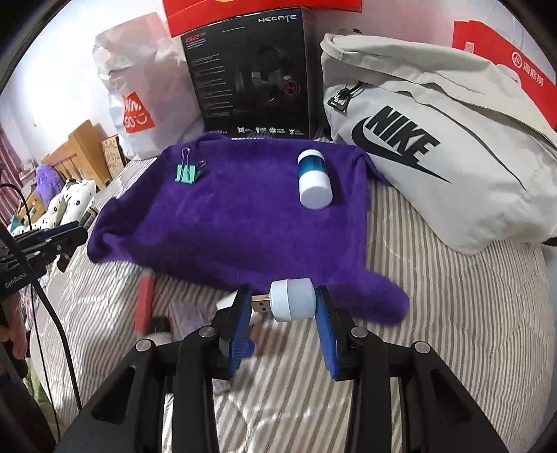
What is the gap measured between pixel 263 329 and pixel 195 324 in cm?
5.8

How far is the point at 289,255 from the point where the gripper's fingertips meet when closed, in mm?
82

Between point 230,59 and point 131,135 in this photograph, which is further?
point 131,135

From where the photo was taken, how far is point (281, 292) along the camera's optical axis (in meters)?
0.11

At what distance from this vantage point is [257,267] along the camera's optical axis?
20.5cm

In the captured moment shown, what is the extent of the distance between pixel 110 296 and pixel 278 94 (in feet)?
1.24

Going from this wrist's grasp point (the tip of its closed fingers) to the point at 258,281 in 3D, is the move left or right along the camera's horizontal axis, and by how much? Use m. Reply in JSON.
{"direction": "left", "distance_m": 0.020}

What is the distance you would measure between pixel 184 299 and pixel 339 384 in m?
0.17

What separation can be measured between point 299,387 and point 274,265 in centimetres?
11.5

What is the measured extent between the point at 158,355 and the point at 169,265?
0.459ft

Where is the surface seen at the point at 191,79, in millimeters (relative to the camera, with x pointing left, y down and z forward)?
(165, -283, 283)

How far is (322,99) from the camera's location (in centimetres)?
30.5

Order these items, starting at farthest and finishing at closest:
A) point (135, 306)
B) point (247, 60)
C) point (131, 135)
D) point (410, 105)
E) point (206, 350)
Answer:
point (131, 135)
point (247, 60)
point (135, 306)
point (410, 105)
point (206, 350)

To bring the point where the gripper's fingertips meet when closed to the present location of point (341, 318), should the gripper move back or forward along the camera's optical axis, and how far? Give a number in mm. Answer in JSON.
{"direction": "back", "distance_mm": 44}

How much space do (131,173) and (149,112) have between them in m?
0.16

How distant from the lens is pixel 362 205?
7.83 inches

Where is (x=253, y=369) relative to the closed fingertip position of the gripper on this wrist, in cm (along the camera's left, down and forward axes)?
(2.6, 7.3, 2.3)

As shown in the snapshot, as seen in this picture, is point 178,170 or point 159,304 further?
point 178,170

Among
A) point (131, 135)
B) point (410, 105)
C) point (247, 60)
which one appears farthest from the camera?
point (131, 135)

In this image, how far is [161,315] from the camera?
0.591 feet

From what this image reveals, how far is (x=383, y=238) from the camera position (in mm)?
215

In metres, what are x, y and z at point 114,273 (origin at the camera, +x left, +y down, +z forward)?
(0.230, 0.049, 0.223)

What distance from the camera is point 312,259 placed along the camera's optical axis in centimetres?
20.3

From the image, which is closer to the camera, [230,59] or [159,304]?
[159,304]

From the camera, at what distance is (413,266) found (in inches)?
7.52

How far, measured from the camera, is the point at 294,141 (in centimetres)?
27.6

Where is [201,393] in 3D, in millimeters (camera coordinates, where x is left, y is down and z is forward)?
(23, 44, 45)
